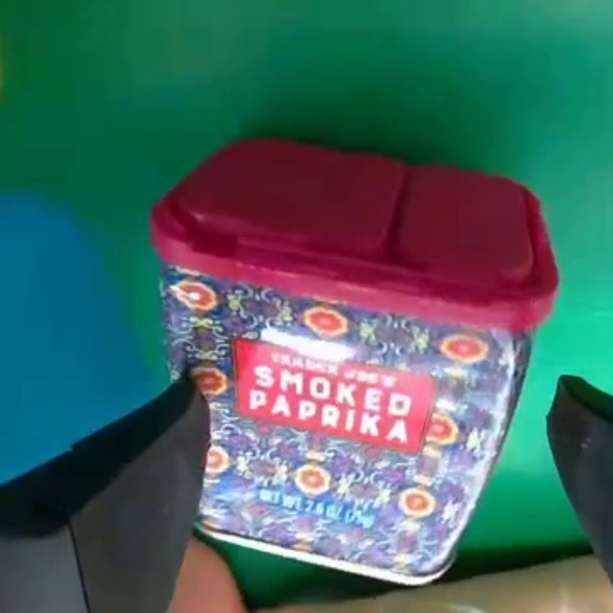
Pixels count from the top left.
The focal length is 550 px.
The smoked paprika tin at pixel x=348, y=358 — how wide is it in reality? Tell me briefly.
In reality, the smoked paprika tin at pixel x=348, y=358 is 2.5 inches wide.
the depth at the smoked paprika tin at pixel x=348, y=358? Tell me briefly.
The range from the camera to the smoked paprika tin at pixel x=348, y=358 is 3.8 inches.
